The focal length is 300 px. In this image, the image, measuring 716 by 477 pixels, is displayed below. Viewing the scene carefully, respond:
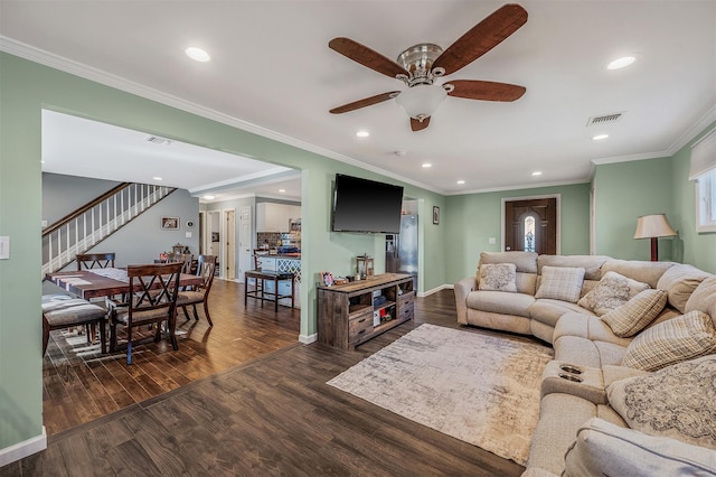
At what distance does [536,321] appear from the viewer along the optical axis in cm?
348

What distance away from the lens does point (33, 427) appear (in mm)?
1749

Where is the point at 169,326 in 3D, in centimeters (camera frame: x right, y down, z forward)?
(-205, 95, 323)

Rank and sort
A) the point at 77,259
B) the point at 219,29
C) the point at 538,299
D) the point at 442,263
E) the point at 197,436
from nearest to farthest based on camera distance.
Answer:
the point at 219,29, the point at 197,436, the point at 538,299, the point at 77,259, the point at 442,263

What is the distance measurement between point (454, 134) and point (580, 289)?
2.37 m

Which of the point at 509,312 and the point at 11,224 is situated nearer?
the point at 11,224

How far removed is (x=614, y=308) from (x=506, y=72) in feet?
8.06

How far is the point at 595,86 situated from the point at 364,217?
2.64 m

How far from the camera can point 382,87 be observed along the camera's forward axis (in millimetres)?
2164

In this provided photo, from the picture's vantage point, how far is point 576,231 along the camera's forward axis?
5.84m

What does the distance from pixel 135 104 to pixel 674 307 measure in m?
4.26

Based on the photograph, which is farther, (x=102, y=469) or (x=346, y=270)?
(x=346, y=270)

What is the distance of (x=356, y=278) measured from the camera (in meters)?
4.11

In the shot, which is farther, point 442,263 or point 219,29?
point 442,263

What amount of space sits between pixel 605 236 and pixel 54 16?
5.67 metres

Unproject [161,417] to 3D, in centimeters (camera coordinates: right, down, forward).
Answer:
(-137, 124, 208)

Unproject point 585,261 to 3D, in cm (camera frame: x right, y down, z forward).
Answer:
(283, 29, 370)

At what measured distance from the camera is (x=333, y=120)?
9.11ft

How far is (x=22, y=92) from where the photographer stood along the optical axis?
68.1 inches

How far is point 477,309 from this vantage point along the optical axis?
402 cm

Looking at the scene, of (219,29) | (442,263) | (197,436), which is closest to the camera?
(219,29)

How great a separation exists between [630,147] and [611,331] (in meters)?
2.48

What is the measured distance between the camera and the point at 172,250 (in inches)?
279
